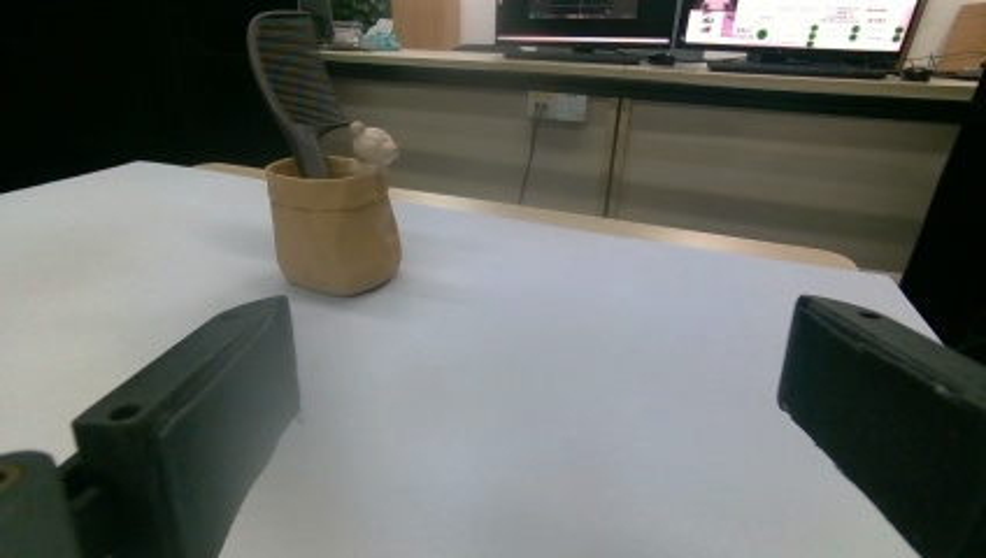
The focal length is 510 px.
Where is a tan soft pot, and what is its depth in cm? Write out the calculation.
Position in the image: (338, 238)
Opposite edges: (276, 232), (393, 216)
Apparent size = sqrt((393 - 276)**2 + (232 - 216)**2) = 118 px
True size ~ 7.5 cm
Depth = focal length * true size / apparent size = 510 * 7.5 / 118 = 32.4 cm
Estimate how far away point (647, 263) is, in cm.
38.2
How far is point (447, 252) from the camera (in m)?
0.400
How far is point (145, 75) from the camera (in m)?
1.236
